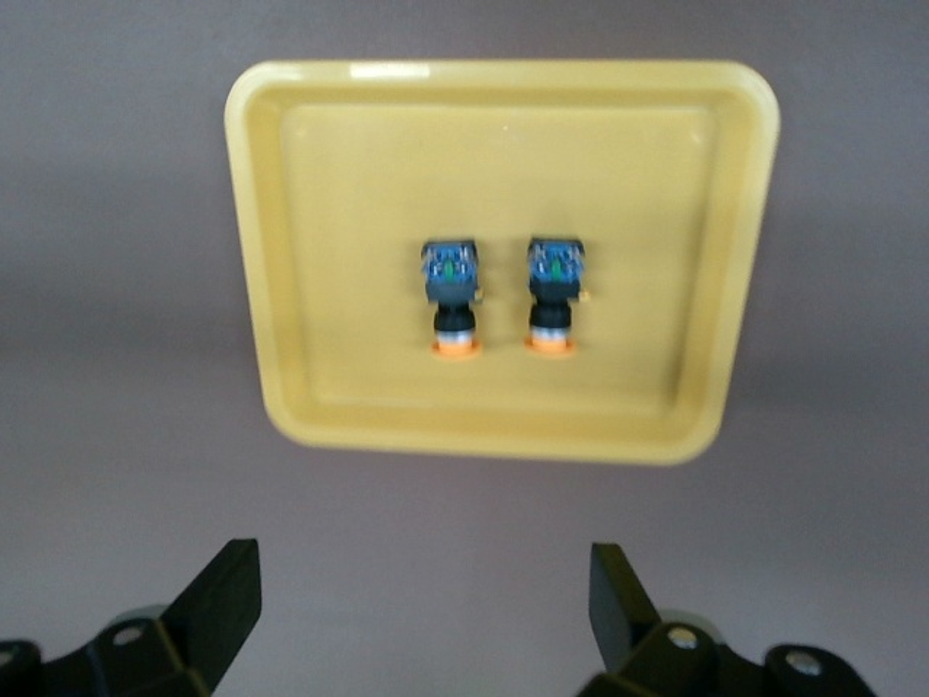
Please give the horizontal and the vertical move that line up the jaws with the yellow tray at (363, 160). Give it in metres.
Answer: Left 0.057 m, up 0.161 m.
If the end effector travels 0.1 m straight along where it's pointed, does it stop short of the yellow tray? Return a boolean.
Answer: True
